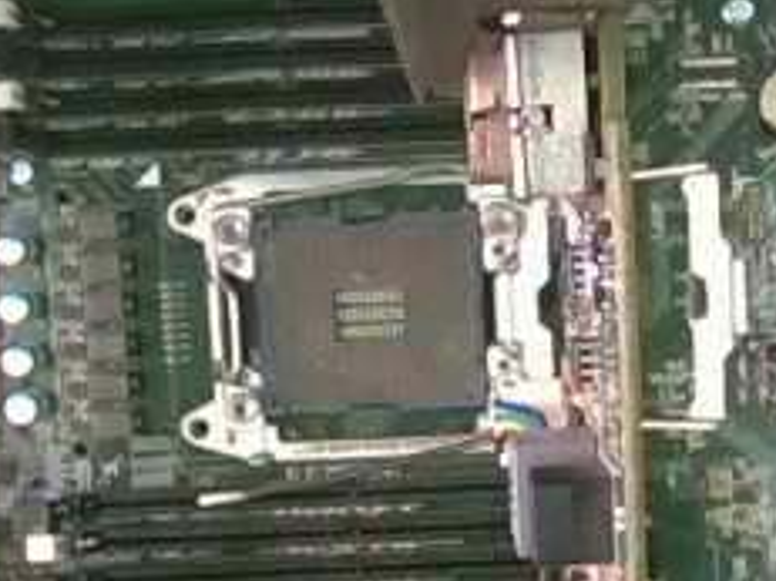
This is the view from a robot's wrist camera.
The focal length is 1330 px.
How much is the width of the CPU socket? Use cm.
8.4 cm.
